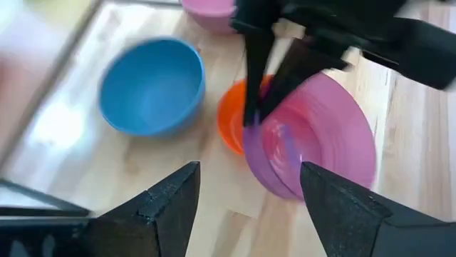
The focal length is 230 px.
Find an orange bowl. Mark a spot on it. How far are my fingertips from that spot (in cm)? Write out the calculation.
Where the fingertips would meet: pixel (251, 171), depth: about 11.0 cm
Orange bowl: pixel (229, 123), depth: about 33.4 cm
Forward = object depth - fingertip depth = 33.4 - 11.0 = 22.4 cm
Right of the fingertips: about -1.1 cm
Down from the fingertips: about -2.9 cm
Total distance = sqrt(forward^2 + right^2 + down^2) = sqrt(22.4^2 + (-1.1)^2 + (-2.9)^2) = 22.6 cm
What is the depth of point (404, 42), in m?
0.12
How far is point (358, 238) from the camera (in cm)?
6.6
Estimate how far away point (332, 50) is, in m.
0.14
